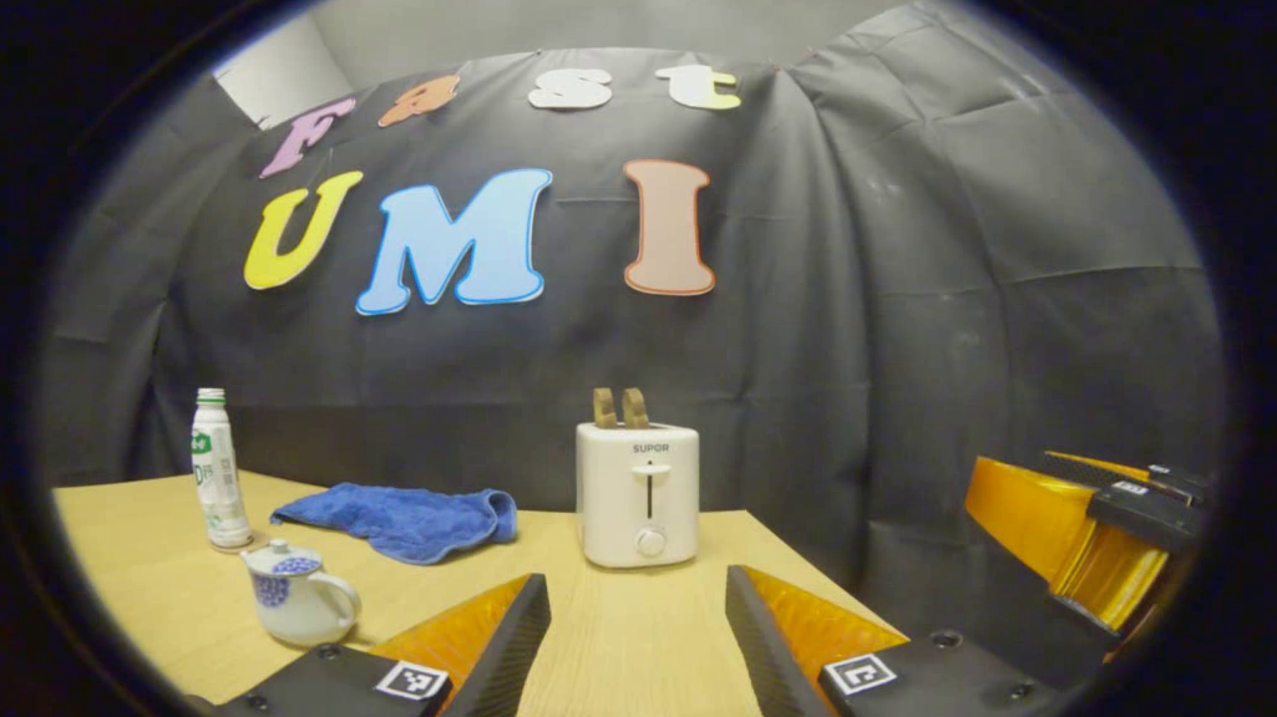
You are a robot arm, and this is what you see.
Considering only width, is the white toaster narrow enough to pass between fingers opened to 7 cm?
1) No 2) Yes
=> 1) No
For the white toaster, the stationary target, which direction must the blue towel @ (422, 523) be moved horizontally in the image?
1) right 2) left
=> 1) right
